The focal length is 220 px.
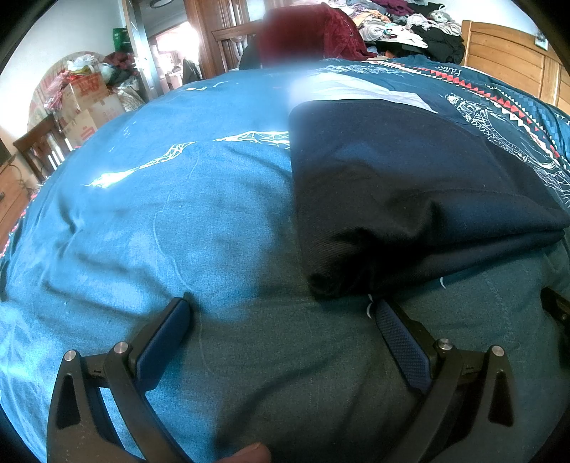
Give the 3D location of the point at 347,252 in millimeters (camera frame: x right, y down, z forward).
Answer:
(24, 6, 82)

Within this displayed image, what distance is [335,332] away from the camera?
83 millimetres

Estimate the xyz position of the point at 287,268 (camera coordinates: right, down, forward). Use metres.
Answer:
(0.001, 0.015, 0.105)

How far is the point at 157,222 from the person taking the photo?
13.9 centimetres

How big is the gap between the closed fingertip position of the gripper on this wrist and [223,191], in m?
0.083

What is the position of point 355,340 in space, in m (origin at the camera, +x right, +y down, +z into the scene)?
(0.029, 0.043, 0.080)

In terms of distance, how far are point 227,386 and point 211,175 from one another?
0.150 metres

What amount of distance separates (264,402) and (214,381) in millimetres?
23

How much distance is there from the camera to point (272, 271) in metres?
0.105

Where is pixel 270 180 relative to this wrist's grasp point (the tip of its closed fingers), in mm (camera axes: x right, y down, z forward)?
(-10, -75, 21)

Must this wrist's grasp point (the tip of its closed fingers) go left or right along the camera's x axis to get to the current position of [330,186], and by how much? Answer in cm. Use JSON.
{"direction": "right", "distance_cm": 2.3}

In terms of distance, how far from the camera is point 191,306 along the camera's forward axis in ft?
0.319

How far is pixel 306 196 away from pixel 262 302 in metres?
0.056

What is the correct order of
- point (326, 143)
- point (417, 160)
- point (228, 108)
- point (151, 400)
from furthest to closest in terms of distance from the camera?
point (228, 108), point (326, 143), point (417, 160), point (151, 400)

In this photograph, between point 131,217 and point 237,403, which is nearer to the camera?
point 237,403

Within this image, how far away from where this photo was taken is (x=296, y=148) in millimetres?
144

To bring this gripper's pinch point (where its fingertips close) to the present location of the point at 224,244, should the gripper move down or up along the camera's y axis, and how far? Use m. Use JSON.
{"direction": "up", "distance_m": 0.031}

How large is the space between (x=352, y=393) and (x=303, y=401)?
19 mm

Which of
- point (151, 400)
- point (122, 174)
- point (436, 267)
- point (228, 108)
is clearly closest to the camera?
point (151, 400)

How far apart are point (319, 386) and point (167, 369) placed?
0.068 m

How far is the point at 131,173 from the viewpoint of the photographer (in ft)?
0.696

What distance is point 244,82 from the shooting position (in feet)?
1.629

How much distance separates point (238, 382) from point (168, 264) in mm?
76

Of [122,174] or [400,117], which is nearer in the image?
[400,117]

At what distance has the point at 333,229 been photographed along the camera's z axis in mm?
88

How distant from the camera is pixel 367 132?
0.459 feet

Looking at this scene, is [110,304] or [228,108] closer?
[110,304]
